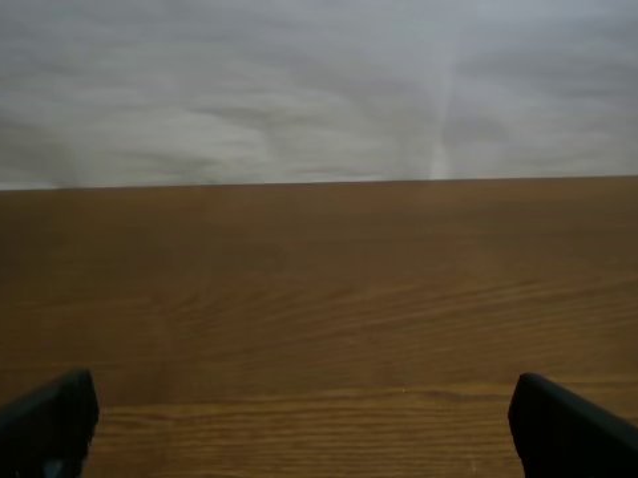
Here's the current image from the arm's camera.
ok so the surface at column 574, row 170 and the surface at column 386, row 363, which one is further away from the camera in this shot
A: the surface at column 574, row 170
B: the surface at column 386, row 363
A
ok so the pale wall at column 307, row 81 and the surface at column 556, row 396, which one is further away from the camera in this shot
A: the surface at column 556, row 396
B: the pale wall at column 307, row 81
B
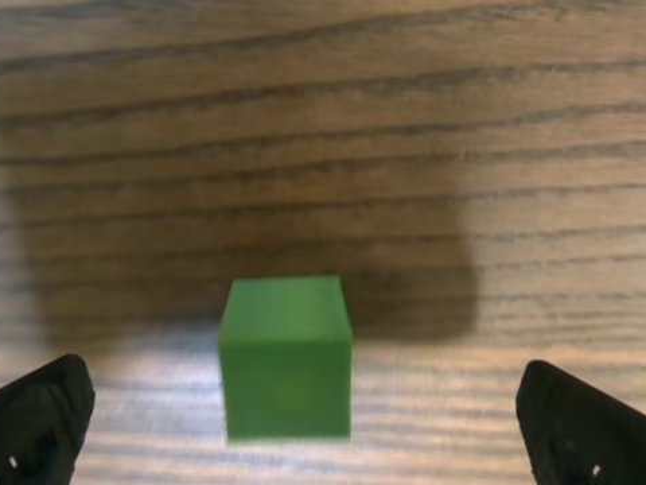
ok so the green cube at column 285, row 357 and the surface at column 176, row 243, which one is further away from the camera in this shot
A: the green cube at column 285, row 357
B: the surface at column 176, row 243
B
